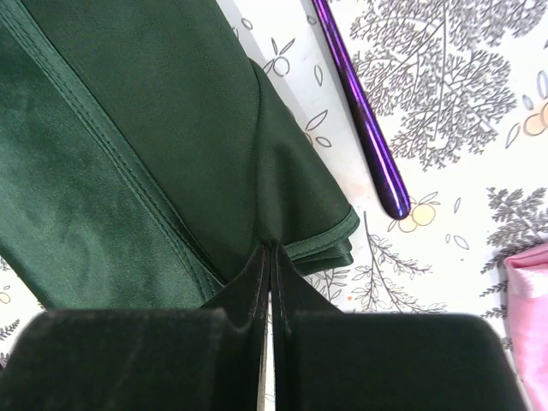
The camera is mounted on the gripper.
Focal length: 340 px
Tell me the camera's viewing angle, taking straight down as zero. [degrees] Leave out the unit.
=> 22
